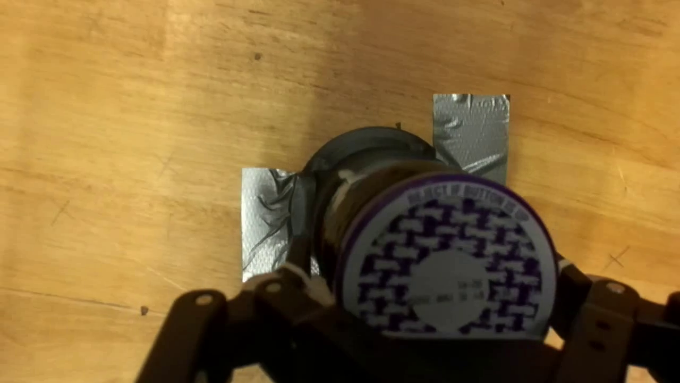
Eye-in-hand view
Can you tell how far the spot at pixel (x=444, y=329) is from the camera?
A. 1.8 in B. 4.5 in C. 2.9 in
B
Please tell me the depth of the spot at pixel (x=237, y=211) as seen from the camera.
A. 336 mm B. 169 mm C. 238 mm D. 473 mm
C
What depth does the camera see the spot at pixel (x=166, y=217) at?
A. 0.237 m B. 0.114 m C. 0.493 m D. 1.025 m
A
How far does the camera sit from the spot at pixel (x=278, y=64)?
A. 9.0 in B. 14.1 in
A
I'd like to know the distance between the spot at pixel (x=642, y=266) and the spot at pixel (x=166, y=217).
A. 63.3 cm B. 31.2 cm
B
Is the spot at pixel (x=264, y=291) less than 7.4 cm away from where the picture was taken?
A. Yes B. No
B
